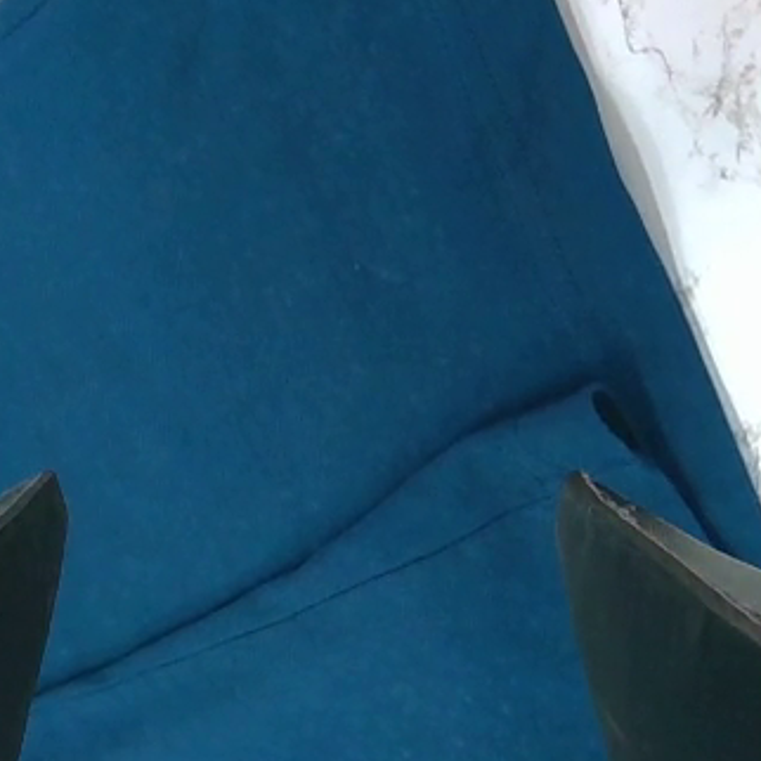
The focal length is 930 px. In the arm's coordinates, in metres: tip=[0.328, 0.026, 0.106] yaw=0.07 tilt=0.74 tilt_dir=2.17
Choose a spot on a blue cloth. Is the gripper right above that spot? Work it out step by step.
Blue cloth: at (246, 232)
Going straight down, the gripper lands at: (464, 380)
Error right in the picture ≈ -0.060 m
Error up in the picture ≈ 0.034 m
Picture right, in the arm's axes = (cos(yaw), sin(yaw)) = (cos(0.07), sin(0.07)) = (0.998, 0.070)
Picture up, in the arm's axes = (-sin(yaw), cos(yaw)) = (-0.070, 0.998)
Move = error right × picture right + error up × picture up = -0.060 × (0.998, 0.070) + 0.034 × (-0.070, 0.998) = (-0.062, 0.030) m
Target = tip + move = (0.328, 0.026) + (-0.062, 0.030) = (0.266, 0.056) m
Length of the move = √((-0.062)² + 0.030²) = 0.069 m
Lined up (within 0.02 m)? 0.069 ≥ 0.02, so no
